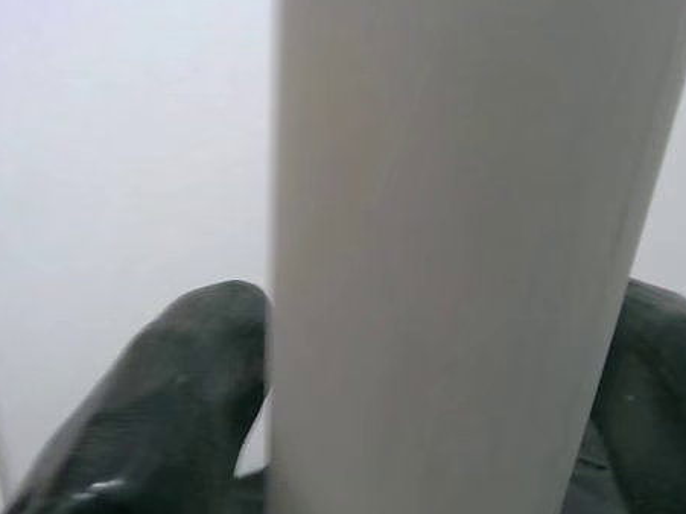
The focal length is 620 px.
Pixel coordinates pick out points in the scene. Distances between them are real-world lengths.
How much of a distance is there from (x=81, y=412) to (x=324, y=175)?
3.4cm

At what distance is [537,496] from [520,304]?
0.092 ft

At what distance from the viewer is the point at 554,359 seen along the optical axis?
6.6 cm

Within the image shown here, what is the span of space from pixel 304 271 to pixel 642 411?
0.132 feet

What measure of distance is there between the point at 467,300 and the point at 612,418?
27 millimetres

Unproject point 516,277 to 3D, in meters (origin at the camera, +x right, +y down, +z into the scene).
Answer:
(0.017, 0.002, 0.060)

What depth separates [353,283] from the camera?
6.3cm

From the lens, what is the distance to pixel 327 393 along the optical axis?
6.8 centimetres

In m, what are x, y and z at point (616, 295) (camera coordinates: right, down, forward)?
(0.031, 0.004, 0.069)

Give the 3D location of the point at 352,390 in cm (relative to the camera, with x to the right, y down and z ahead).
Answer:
(0.1, 1.4, 6.6)

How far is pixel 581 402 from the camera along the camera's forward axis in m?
0.072

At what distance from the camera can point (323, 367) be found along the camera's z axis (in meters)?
0.068

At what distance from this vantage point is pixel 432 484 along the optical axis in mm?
68

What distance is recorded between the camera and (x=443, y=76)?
5.5 cm

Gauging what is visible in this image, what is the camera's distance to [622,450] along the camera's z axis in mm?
69

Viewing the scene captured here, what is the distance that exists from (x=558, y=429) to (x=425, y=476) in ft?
0.057

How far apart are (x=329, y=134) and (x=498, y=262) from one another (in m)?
0.021

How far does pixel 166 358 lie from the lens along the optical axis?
6.5cm
